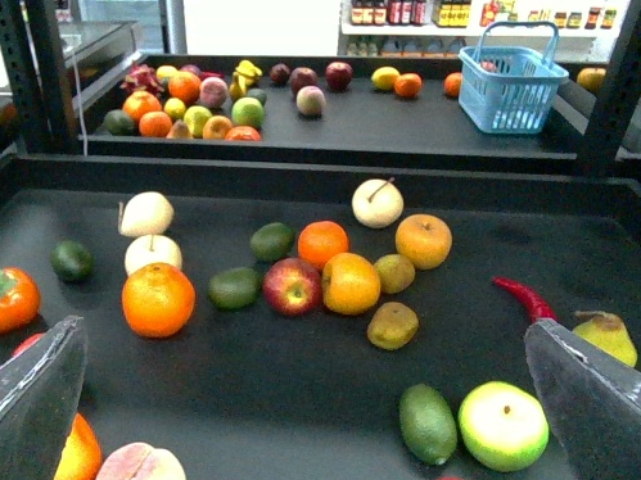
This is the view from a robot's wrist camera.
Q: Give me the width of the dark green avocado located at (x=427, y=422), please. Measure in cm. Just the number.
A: 5.6
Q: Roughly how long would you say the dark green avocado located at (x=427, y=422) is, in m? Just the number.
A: 0.083
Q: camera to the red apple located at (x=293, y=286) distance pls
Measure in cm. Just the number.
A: 70.3
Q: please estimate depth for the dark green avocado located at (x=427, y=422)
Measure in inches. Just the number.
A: 20.8
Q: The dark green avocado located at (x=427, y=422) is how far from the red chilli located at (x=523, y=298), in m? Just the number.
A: 0.304
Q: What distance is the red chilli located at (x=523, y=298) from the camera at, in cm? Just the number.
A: 72.9
